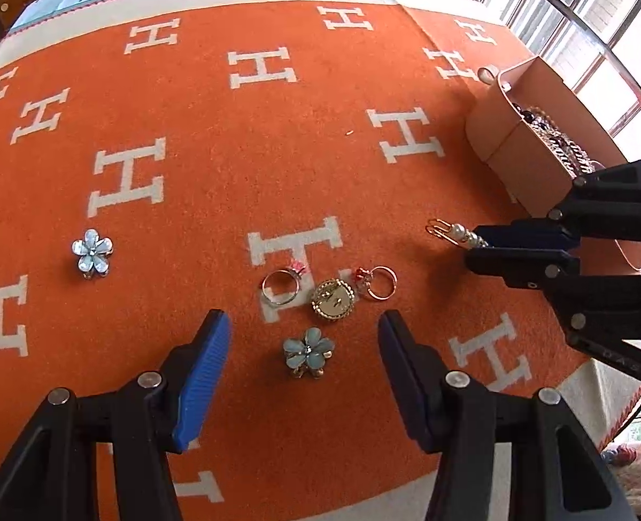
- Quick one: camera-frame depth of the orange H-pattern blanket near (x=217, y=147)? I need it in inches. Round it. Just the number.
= 7
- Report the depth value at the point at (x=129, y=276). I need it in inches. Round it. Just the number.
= 5
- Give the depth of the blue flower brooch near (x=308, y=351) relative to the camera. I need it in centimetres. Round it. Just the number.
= 13
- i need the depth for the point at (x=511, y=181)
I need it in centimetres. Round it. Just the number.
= 19
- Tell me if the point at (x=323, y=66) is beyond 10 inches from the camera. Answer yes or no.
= No
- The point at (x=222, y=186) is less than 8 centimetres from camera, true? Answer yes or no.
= No
